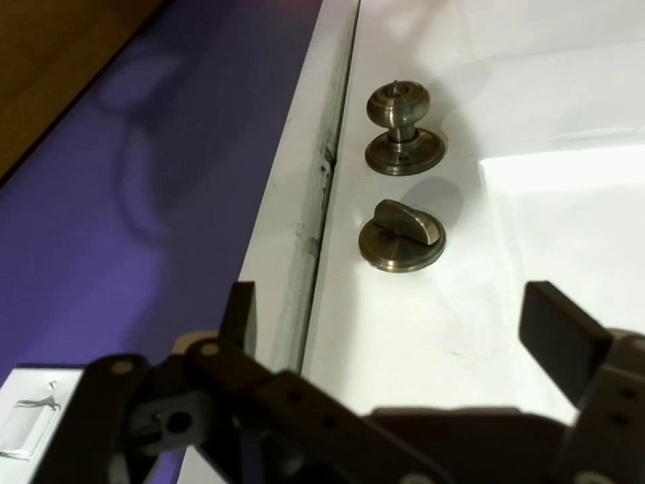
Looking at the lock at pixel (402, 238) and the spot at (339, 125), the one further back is the spot at (339, 125).
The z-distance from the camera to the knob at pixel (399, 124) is 16 in.
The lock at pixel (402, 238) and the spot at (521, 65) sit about 11 in from each other.
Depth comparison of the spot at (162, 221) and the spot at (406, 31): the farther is the spot at (406, 31).
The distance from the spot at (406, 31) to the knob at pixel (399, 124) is 12 in.
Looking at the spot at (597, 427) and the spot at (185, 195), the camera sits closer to the spot at (597, 427).
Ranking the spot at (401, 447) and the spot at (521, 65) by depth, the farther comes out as the spot at (521, 65).
